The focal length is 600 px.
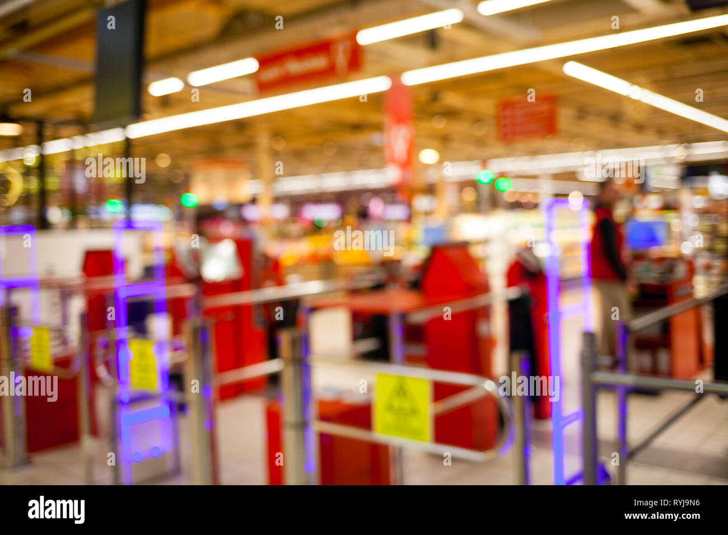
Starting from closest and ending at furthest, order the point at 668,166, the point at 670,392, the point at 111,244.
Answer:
the point at 670,392 → the point at 111,244 → the point at 668,166

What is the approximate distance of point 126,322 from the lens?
4.48m

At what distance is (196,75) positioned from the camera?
6859 millimetres

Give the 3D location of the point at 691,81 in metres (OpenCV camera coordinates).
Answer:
(5.03, -2.85, 9.16)

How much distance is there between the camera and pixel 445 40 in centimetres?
801

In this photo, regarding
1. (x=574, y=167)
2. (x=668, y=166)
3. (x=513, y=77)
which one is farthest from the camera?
(x=574, y=167)

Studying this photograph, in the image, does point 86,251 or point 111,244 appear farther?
point 111,244

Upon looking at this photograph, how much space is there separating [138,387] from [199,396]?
410 mm

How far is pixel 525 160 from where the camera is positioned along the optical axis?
61.1 feet

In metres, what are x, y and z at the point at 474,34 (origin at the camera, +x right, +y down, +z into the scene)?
(1.41, -2.97, 7.63)

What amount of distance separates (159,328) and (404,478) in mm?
2786

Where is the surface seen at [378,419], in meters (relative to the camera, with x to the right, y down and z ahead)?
(0.06, 0.57, 2.24)

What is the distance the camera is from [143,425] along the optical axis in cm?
452

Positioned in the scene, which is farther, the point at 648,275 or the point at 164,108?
the point at 164,108

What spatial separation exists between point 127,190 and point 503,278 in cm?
700

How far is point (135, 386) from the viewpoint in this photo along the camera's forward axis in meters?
3.22

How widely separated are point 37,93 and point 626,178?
10.1 metres

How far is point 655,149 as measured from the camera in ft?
60.7

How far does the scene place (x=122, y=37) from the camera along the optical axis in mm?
3723

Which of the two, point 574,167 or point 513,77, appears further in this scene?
point 574,167

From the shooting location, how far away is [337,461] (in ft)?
10.3

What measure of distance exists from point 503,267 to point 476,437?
318 inches

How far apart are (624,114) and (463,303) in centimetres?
1093
